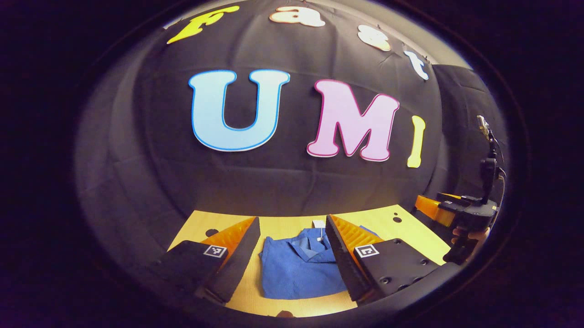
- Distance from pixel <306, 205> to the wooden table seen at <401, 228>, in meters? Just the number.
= 0.514
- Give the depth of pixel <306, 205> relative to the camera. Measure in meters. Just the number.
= 0.676
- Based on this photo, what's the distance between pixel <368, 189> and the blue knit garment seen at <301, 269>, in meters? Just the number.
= 0.536
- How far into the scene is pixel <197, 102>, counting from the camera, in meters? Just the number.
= 0.390
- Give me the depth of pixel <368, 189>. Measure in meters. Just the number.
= 0.668
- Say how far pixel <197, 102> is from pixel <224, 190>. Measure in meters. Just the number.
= 0.423
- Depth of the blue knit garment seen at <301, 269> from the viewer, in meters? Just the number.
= 0.363
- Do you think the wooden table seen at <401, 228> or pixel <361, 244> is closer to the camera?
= pixel <361, 244>
